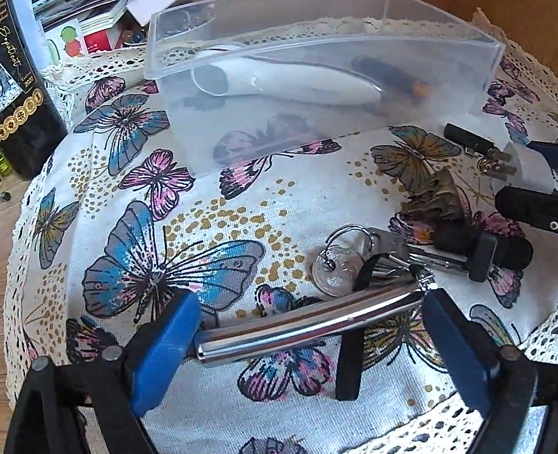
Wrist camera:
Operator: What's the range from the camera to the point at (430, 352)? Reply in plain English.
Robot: As far as I can tell, the point at (430, 352) is 108mm from the camera.
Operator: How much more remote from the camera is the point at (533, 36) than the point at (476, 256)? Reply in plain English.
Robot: The depth of the point at (533, 36) minus the depth of the point at (476, 256) comes out to 107mm.
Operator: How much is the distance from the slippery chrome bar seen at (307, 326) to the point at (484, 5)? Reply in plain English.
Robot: As the crow flies, the slippery chrome bar seen at (307, 326) to the point at (484, 5) is 524mm.
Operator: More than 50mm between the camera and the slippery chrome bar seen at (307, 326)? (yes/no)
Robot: Yes.
